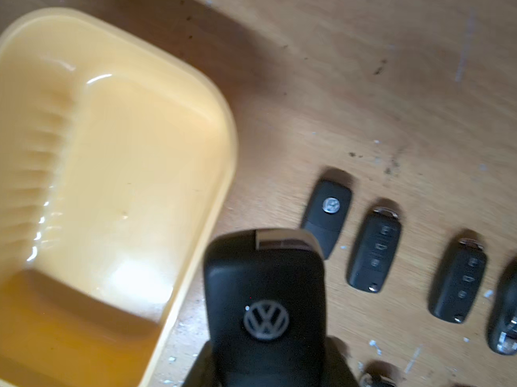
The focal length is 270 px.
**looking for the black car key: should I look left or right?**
right

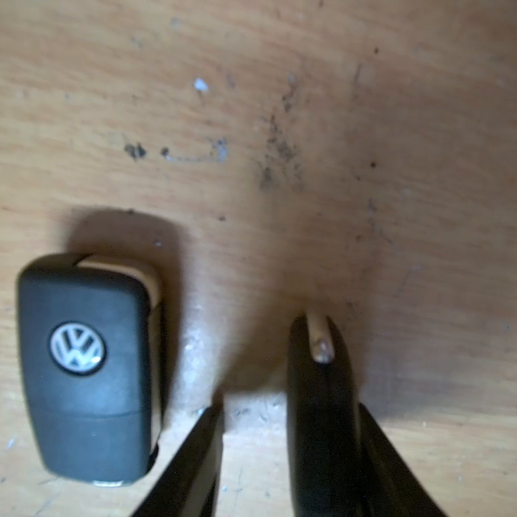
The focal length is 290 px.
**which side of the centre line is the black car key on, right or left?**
left

